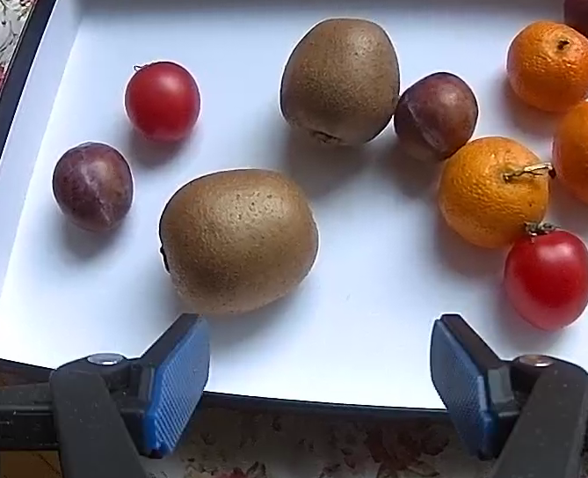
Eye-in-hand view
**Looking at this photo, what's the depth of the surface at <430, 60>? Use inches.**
roughly 11.3 in

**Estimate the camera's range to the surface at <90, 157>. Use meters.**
roughly 0.263 m

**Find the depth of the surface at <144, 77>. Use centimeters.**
roughly 27.3 cm

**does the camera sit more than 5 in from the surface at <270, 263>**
yes

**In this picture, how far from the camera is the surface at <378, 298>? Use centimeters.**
roughly 25.3 cm

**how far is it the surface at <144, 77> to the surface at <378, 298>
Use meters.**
roughly 0.136 m

